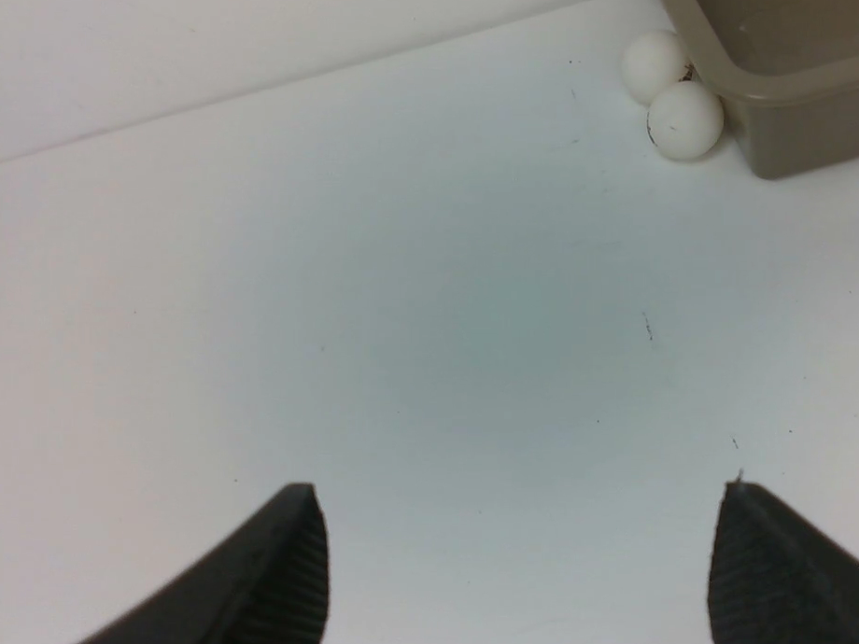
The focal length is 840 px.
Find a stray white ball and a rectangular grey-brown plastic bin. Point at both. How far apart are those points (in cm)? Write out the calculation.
Stray white ball: at (685, 118), depth ≈ 43.0 cm
Rectangular grey-brown plastic bin: at (851, 71), depth ≈ 35.1 cm
Difference across the image ≈ 5.1 cm
Depth difference = 43.0 - 35.1 = 7.9 cm
Total distance = √(difference across the image² + depth difference²) = √(5.1² + 7.9²) = 9.4 cm
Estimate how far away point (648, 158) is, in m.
0.465
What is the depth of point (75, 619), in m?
0.370
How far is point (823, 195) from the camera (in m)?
0.429
